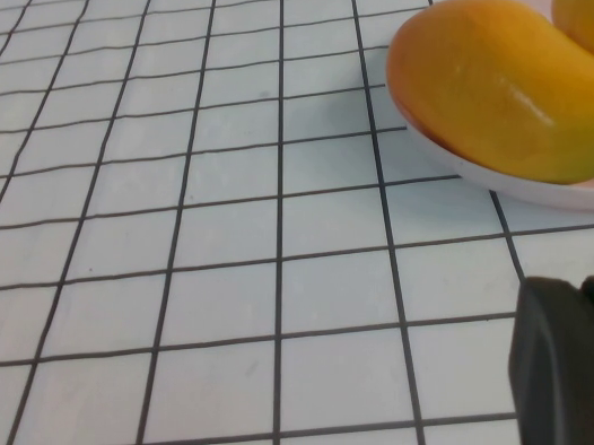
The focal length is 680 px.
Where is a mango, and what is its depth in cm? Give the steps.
Pixel: (509, 85)
Opposite edges: (469, 161), (557, 28)
Apparent size = √((557 − 469)² + (161 − 28)²) = 159 px
Actual size ≈ 6.7 cm
Depth = focal length × actual size ÷ apparent size = 680 × 6.7 ÷ 159 = 28.7 cm
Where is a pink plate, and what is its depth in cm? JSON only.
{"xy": [560, 192], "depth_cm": 28.0}
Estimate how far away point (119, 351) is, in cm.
27.9
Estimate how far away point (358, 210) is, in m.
0.316
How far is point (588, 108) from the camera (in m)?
0.263
